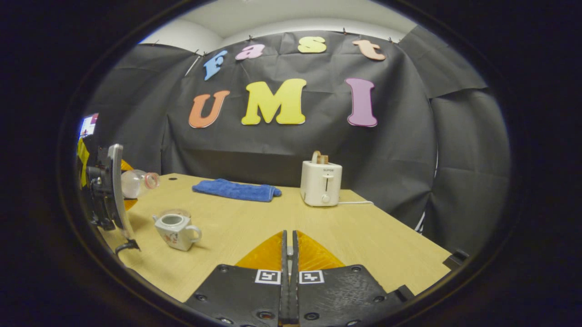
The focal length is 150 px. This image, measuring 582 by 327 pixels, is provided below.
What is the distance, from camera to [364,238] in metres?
0.271

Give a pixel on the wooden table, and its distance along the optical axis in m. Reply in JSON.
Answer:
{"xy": [363, 245], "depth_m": 0.243}

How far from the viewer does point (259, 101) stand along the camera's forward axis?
2.408ft

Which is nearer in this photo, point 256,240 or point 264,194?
point 256,240

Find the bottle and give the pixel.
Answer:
(136, 182)

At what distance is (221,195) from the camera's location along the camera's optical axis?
51.4cm

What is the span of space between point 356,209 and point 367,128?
1.461 feet

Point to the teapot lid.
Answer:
(288,250)

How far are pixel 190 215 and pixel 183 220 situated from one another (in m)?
0.170

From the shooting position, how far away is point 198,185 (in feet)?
1.732

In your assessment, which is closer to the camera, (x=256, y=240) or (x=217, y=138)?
(x=256, y=240)

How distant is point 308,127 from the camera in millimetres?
691

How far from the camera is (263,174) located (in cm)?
75.7

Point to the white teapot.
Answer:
(175, 231)

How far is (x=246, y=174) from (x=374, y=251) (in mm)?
709

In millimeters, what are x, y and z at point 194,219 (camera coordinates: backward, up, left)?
(-295, -157, 260)

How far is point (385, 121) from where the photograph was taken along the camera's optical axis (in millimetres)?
607

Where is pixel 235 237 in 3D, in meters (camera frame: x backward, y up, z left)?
(-0.259, -0.171, 0.124)

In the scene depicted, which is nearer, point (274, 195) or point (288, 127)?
point (274, 195)

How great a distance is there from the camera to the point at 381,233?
284 mm

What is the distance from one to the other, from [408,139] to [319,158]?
0.523 m

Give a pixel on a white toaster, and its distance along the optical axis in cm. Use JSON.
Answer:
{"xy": [321, 184], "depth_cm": 49.0}

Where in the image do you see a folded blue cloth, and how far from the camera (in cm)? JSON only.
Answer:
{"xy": [234, 190], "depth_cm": 55.0}
